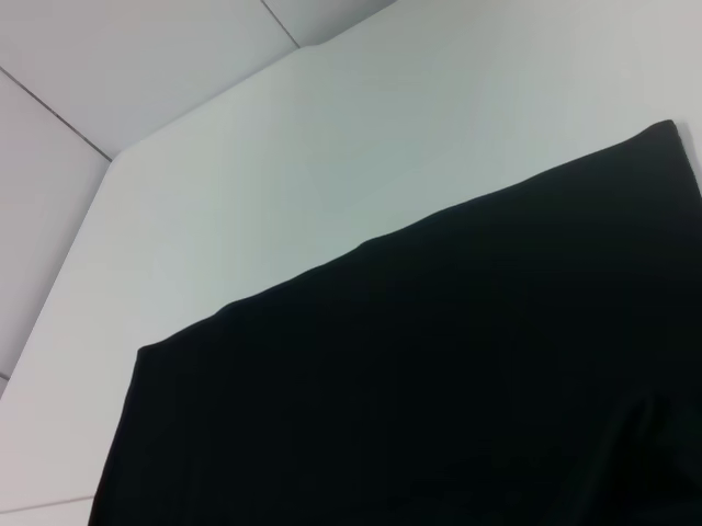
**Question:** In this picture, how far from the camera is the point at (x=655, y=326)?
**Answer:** That's 37.5 cm.

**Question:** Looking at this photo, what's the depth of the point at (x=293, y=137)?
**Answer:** Approximately 76.0 cm.

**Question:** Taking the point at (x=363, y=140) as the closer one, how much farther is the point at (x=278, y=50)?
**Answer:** 19.8 cm, approximately.

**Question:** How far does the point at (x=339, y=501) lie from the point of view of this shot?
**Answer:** The camera is 43.2 cm from the point at (x=339, y=501).

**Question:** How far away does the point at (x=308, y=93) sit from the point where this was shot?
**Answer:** That's 79.8 cm.

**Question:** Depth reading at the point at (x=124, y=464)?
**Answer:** About 59.1 cm from the camera.

